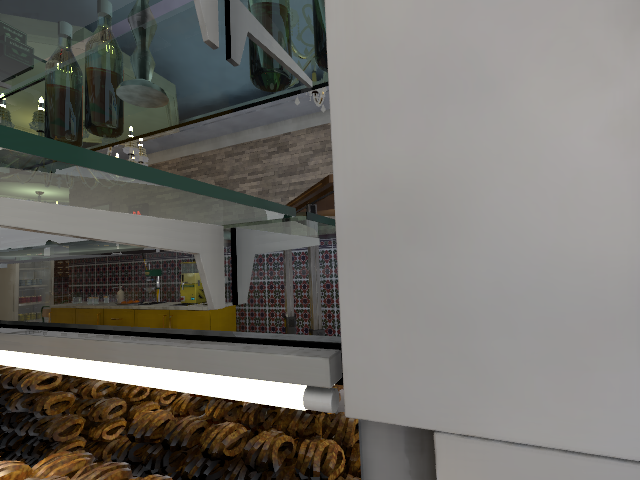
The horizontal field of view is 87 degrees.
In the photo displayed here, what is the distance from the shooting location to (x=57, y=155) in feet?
0.44

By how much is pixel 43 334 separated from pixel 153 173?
411 millimetres

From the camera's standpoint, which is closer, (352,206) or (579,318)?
(579,318)

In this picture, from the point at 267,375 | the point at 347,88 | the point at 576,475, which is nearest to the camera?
the point at 576,475

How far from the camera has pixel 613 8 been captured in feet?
0.65

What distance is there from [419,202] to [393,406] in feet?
0.48

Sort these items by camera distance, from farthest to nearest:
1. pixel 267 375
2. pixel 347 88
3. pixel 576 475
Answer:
pixel 267 375, pixel 347 88, pixel 576 475

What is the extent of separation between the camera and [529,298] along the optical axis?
20.9 cm

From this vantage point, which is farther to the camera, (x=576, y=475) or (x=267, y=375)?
(x=267, y=375)

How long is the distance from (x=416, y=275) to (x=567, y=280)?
0.288ft

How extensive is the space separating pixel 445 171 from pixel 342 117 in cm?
9.1

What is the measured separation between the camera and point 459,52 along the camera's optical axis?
233 mm

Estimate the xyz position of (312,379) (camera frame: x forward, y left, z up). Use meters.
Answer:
(0.271, 0.006, -0.113)

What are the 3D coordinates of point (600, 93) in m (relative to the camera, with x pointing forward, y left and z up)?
(0.199, -0.166, 0.087)

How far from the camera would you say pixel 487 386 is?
216 millimetres

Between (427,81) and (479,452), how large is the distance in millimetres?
252

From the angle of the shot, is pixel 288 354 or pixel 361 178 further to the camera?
pixel 288 354

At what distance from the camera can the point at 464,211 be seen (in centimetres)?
22.6

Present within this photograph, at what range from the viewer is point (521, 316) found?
210 millimetres

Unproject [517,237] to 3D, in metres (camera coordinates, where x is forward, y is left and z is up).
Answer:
(0.213, -0.125, 0.002)

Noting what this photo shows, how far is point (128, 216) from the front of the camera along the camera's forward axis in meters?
0.25

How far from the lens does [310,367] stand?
273mm

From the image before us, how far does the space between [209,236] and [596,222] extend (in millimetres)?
303
